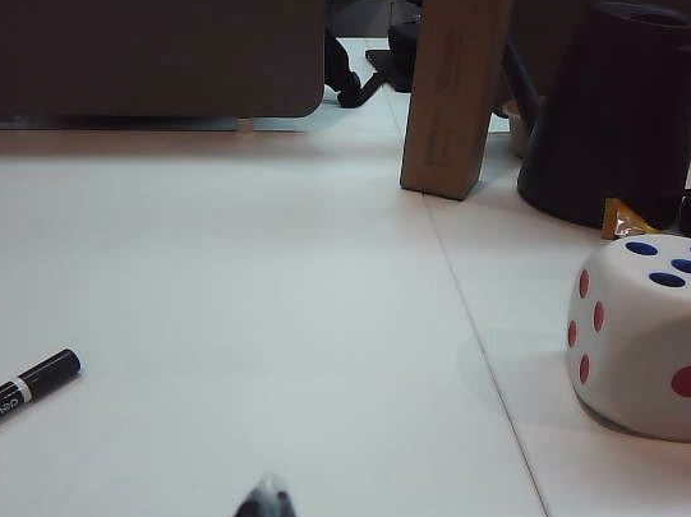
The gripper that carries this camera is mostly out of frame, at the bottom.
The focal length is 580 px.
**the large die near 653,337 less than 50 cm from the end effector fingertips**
yes

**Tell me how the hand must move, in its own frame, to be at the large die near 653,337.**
16.3 cm to the right; 8.7 cm down; 16.2 cm forward

